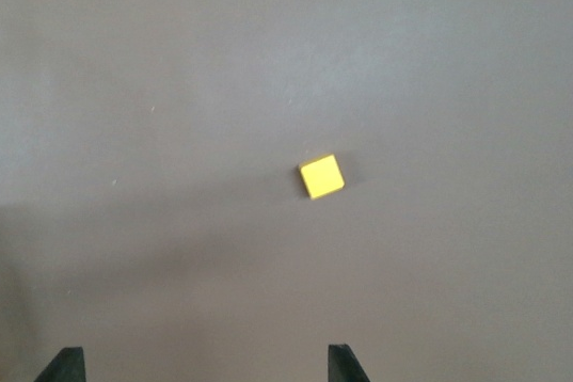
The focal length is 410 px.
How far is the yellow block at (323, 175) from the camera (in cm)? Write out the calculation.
Physical span ≈ 5.8 cm
Opposite edges: (304, 183), (339, 170)
Apparent span = sqrt((339 - 304)^2 + (183 - 170)^2) = 37 px
Distance from the camera = focal length * physical span / apparent span = 410 * 5.8 / 37 = 64.3 cm
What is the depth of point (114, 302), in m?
0.731
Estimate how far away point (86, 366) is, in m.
0.759
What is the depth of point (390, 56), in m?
0.618
